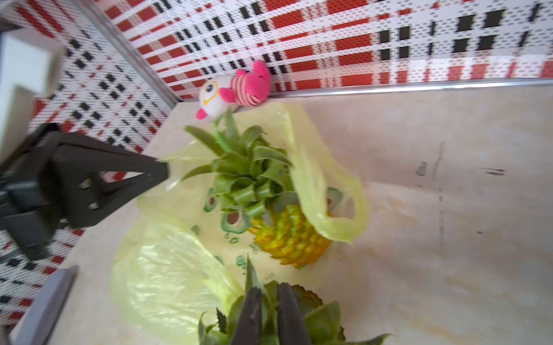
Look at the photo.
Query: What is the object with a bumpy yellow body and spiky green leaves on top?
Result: It is a pineapple, possibly a toy one.
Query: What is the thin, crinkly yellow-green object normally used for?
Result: Carrying groceries or other items
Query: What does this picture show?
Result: A robot's or hand-held gripper is over a pale surface with pineapple-like items, a translucent yellow-green plastic bag and small pink and white plush toys, beside a woven red, white and black patterned backdrop.
Query: Find the distance between point [19, 269] and the camera. In millimetres, please. Roughly is fine.
Result: Its depth is about 541 mm.
Query: What's the distance between the pink striped plush @ [235, 89] and point [19, 269], in millimetres? Roughly is fine.
Result: approx 699 mm
Query: What's the camera depth reading for the pink striped plush @ [235, 89], in millimetres? Roughly is fine.
Result: The camera is 530 mm from the pink striped plush @ [235, 89].
